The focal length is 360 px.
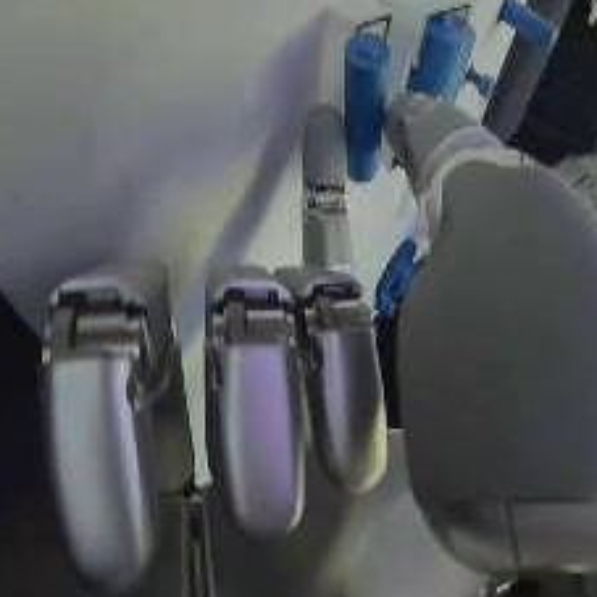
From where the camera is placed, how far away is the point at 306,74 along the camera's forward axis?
0.116m

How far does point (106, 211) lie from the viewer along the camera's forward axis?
0.091m

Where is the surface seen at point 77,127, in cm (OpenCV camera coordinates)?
(-5.3, -2.9, 7.1)

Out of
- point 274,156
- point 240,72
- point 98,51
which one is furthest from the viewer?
point 274,156

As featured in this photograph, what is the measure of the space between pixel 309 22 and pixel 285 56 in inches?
0.48

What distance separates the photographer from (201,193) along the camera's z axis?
0.114m

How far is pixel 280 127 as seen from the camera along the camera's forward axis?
0.410 ft

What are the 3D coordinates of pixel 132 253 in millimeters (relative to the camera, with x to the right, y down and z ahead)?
(-53, -10, 107)

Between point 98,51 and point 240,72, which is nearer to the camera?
point 98,51

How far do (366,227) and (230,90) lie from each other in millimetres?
163

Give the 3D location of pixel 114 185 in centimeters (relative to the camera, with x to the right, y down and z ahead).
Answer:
(-5.1, -2.2, 8.8)

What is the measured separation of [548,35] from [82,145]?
9.82 inches

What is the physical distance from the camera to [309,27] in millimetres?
102

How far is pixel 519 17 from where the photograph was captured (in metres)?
0.162

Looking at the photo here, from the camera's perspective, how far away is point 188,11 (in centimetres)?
7.3

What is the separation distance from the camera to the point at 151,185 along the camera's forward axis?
97mm

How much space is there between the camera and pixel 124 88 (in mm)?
74

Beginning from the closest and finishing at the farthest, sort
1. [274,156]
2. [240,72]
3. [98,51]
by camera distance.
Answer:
[98,51] → [240,72] → [274,156]

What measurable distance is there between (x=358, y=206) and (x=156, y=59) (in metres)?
0.161

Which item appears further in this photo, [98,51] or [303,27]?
[303,27]

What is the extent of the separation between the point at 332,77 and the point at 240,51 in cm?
4.4

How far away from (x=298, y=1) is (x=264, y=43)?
0.015 m
